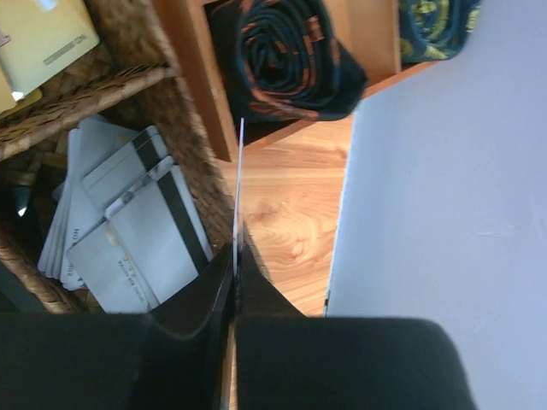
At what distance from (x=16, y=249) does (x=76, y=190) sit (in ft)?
0.14

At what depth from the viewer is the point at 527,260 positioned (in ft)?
1.05

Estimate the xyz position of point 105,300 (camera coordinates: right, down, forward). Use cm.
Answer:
(-9.7, 5.5, 20.6)

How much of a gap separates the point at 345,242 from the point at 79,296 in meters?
0.32

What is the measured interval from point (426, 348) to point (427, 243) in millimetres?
380

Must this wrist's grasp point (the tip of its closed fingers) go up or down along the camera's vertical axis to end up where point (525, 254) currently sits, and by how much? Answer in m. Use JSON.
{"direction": "down", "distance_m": 0.023}

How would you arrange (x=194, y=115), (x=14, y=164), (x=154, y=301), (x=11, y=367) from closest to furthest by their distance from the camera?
(x=11, y=367) < (x=194, y=115) < (x=14, y=164) < (x=154, y=301)

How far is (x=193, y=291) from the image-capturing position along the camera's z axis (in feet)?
0.30

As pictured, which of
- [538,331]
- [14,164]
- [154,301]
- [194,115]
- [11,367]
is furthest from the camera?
[538,331]

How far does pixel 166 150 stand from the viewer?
219mm

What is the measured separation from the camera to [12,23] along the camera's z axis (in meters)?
0.16

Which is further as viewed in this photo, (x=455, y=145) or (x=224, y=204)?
(x=455, y=145)

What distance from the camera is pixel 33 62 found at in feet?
0.55

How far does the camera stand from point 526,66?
30.9 centimetres

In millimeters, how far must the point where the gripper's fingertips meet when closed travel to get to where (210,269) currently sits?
39

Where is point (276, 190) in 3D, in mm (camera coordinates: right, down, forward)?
(2, -12, 318)

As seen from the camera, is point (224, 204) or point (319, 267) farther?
point (319, 267)

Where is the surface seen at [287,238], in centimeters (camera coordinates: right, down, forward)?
(1.2, 3.1, 34.2)

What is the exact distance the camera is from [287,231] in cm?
33.9

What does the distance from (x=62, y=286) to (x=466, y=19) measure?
369 mm

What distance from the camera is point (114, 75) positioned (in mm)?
192

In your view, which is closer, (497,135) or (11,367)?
(11,367)

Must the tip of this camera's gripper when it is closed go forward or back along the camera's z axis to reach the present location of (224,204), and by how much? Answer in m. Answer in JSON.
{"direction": "forward", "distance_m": 0.048}

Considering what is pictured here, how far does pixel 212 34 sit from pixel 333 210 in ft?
0.74

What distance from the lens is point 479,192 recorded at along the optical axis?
0.34m

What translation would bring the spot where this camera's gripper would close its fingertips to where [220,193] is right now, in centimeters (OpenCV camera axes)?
(-1.3, -2.5, 4.1)

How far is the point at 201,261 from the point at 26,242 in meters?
0.10
